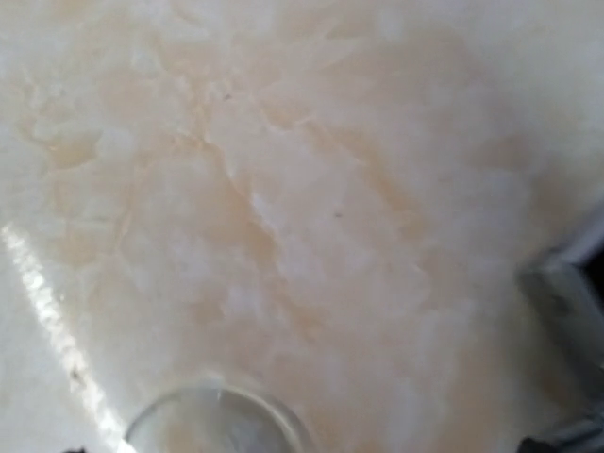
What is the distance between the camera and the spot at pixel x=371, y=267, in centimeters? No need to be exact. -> It's roughly 17 cm from the lens.
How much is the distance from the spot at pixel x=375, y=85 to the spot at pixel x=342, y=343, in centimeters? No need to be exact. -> ~10 cm
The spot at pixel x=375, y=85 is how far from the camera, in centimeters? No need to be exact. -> Roughly 18 cm from the viewpoint.
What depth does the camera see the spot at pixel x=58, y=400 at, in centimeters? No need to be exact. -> It's about 15 cm away.
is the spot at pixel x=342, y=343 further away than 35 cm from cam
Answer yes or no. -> no
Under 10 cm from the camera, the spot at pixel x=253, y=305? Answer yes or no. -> no
